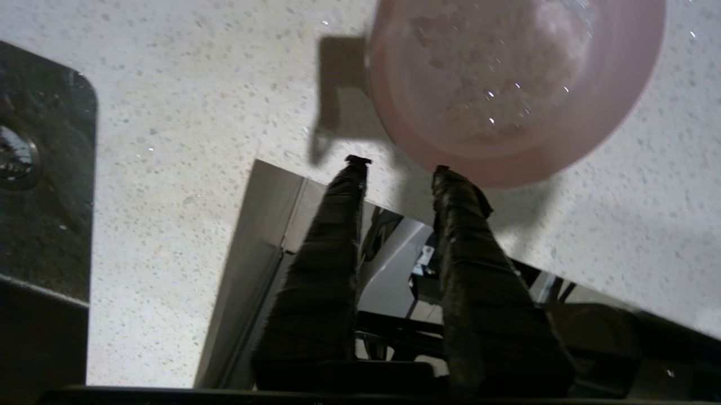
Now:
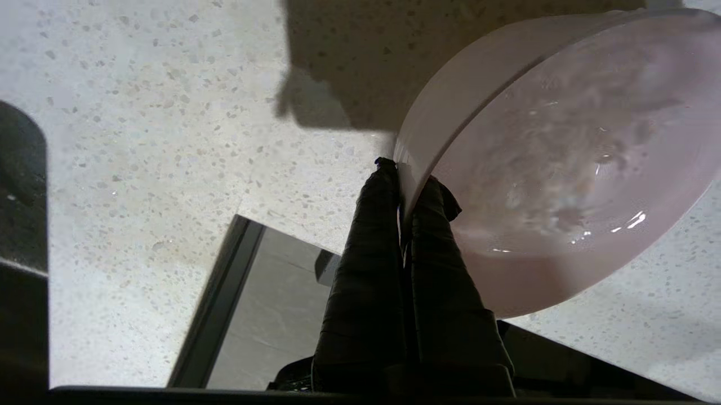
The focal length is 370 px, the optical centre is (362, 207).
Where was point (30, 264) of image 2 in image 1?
[74, 295]
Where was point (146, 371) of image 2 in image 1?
[176, 358]
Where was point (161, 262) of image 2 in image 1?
[191, 220]
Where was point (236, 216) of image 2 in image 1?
[256, 160]
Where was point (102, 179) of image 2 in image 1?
[141, 133]
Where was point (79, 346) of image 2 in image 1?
[115, 330]
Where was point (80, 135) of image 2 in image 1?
[125, 91]
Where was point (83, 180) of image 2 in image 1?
[125, 136]
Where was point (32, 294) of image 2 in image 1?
[73, 328]
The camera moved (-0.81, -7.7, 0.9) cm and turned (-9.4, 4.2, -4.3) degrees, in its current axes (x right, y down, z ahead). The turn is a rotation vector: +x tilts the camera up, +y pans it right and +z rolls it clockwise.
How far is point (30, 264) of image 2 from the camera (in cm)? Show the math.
In image 1: (74, 295)
Lens distortion: small
With the camera's turn undone = (74, 295) rotated by (9.4, -4.2, 4.3) degrees = (31, 213)
Parallax in y = 213 - 264 = -51 px
Pixels from centre = 213 - 207 = 6 px
Depth = (focal length · move down - pixels from centre · move ahead) / parallax = (370 · (-7.7) - 6 · 0.9) / (-51) = (-2849 - 5.4) / (-51) = -2854.4 / (-51) = 56.0 cm
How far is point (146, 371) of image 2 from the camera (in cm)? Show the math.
In image 1: (176, 358)
Lens distortion: small
With the camera's turn undone = (176, 358) rotated by (9.4, -4.2, 4.3) degrees = (142, 281)
Parallax in y = 281 - 371 = -90 px
Pixels from centre = 281 - 207 = 74 px
Depth = (focal length · move down - pixels from centre · move ahead) / parallax = (370 · (-7.7) - 74 · 0.9) / (-90) = (-2849 - 66.6) / (-90) = -2915.6 / (-90) = 32.4 cm
